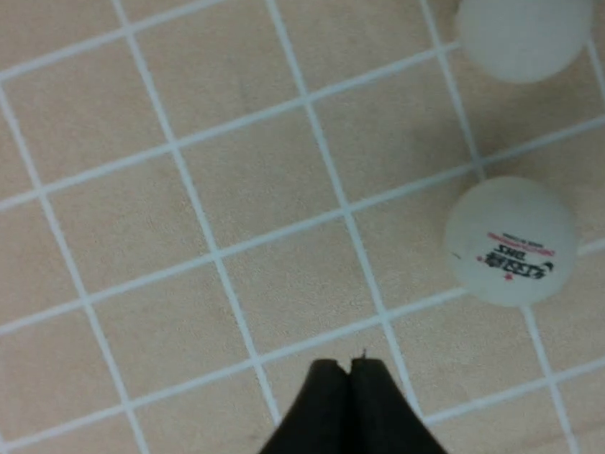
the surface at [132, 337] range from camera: 226 millimeters.
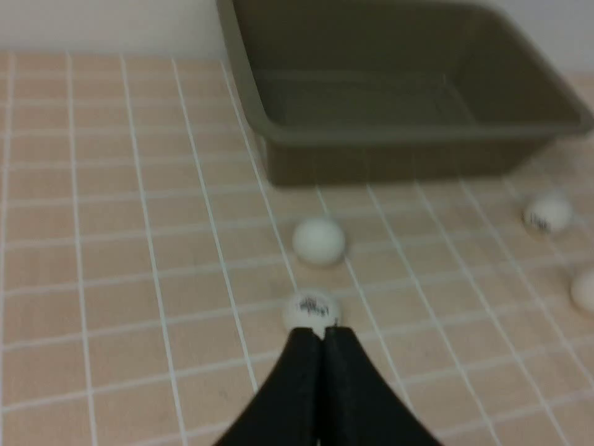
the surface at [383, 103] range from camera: 622 millimeters.
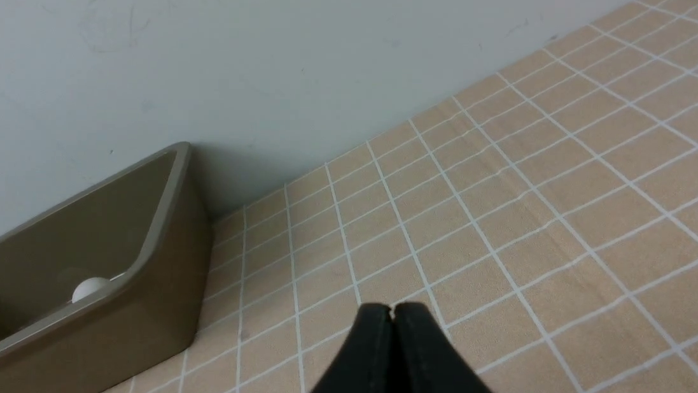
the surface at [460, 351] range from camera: 321 millimeters.
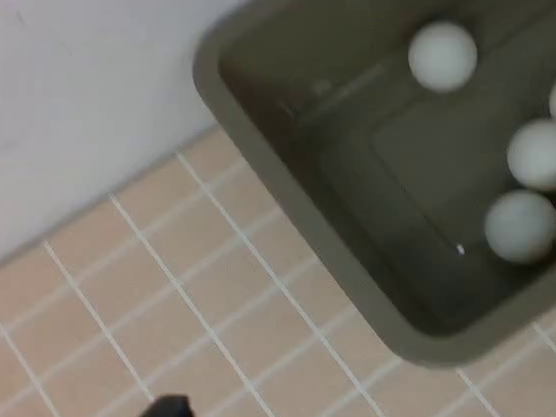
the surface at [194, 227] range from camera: 538 millimeters.
